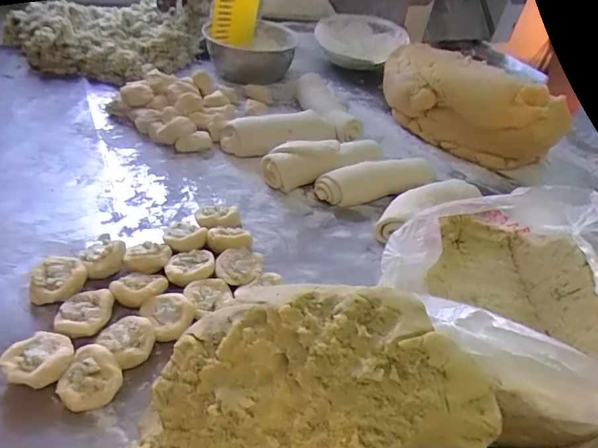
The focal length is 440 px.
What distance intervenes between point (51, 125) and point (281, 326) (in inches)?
23.22

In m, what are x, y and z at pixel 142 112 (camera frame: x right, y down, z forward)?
(-0.254, -0.180, 0.708)

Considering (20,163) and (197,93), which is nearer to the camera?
(20,163)

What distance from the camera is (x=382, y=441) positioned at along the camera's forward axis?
0.319 m

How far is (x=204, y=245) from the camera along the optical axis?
512mm

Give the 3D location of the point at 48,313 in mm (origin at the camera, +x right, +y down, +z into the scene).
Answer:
(-251, 90, 439)

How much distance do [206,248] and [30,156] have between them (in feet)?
1.106

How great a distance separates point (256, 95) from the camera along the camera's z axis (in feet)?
2.696

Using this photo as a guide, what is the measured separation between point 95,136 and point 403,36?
70.8 centimetres

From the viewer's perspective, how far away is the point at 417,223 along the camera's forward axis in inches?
17.57

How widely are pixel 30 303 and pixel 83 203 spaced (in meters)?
0.167

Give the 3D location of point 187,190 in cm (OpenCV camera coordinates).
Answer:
(-15.7, -4.8, 61.6)

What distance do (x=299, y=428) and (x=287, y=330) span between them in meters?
0.072

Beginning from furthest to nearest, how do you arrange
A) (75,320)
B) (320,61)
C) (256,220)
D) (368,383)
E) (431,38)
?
(431,38), (320,61), (256,220), (75,320), (368,383)

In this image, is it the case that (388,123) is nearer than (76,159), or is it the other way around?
(76,159)

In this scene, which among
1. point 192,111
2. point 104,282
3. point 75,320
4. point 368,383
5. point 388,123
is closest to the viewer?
point 368,383

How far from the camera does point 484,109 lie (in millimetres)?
702

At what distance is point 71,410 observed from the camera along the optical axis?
0.371 meters

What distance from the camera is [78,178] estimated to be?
61.7cm

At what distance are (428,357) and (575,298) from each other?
18.4cm

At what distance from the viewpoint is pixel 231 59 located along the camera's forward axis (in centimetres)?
81.5

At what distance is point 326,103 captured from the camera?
2.557ft

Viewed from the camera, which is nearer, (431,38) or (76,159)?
(76,159)
